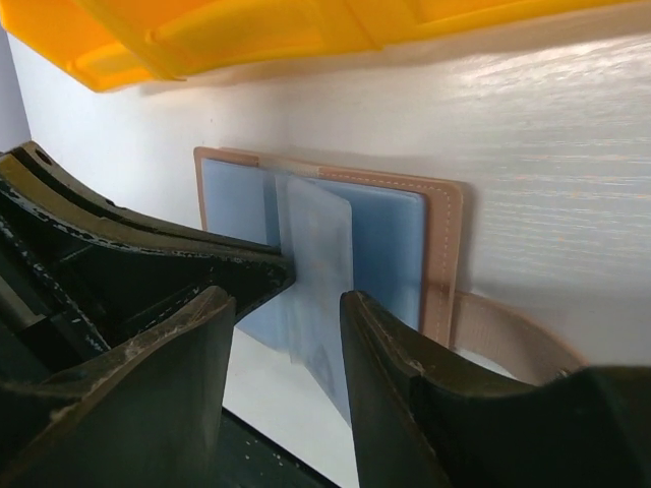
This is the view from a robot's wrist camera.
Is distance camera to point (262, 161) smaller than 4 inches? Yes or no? No.
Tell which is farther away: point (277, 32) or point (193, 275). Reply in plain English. Given point (277, 32) and point (193, 275), the farther one from the lens is point (193, 275).
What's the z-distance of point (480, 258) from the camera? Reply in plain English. As far as I can tell, point (480, 258) is 6.0 inches from the camera.
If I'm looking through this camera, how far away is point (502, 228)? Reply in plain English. Point (502, 228) lies at roughly 5.7 inches from the camera.
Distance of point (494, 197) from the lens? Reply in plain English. Point (494, 197) is at a depth of 5.7 inches.
